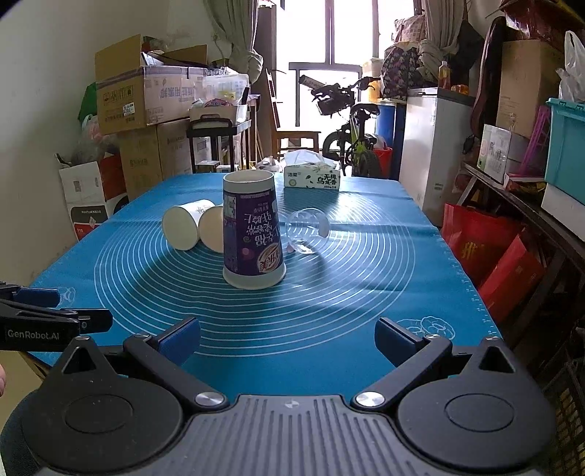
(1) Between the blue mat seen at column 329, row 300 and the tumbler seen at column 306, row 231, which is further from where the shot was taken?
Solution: The tumbler is further away.
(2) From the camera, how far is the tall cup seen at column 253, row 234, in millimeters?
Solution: Roughly 286 mm from the viewpoint.
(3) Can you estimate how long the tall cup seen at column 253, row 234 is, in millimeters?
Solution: It measures roughly 136 mm.
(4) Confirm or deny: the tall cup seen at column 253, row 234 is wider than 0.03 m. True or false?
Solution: True.
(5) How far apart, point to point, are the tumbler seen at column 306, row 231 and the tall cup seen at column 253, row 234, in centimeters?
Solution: roughly 16.1 cm
